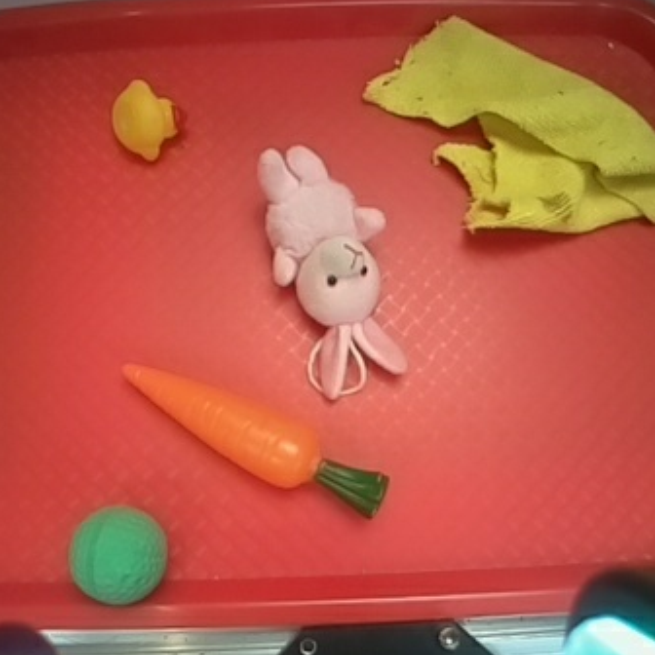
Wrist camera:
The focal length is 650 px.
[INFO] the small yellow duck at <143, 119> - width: 3.0 centimeters.
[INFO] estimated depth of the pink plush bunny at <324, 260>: 26.5 centimeters.
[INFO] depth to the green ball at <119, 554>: 25.7 centimeters.
